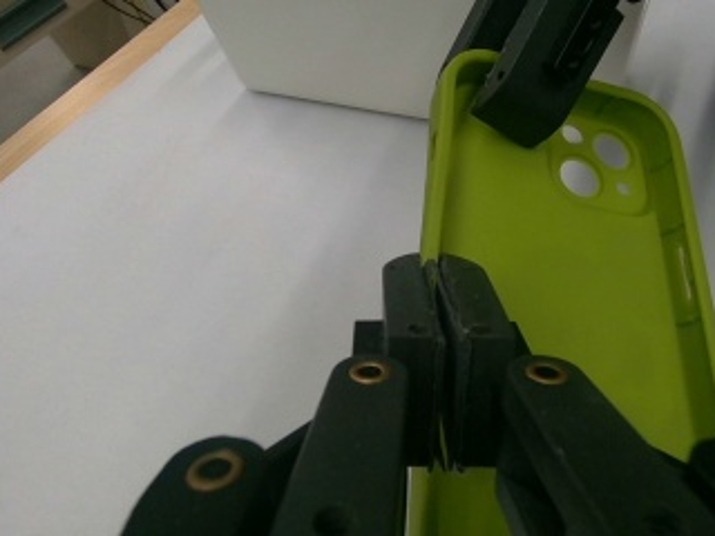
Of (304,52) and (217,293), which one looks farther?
(304,52)

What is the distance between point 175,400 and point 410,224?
0.484ft

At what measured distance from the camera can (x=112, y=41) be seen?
5.319ft

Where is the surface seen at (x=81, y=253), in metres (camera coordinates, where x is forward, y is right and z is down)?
(0.313, -0.174, -0.009)

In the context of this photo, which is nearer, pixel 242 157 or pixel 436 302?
pixel 436 302

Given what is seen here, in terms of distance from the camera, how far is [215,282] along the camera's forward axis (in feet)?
0.895

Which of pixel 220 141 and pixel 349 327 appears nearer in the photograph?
pixel 349 327

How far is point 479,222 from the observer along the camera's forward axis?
0.116 m

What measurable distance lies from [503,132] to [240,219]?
20.0 cm

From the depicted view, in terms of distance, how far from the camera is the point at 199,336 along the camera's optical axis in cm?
25.4

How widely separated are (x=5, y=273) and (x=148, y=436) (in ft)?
0.571

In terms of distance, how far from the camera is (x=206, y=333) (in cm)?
25.4

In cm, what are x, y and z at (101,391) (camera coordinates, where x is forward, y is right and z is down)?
(24.9, -12.8, 6.2)

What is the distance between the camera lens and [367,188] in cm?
28.6

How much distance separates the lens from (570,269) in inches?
4.46

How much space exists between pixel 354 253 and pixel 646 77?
0.686ft

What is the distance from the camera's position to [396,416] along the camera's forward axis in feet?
0.203
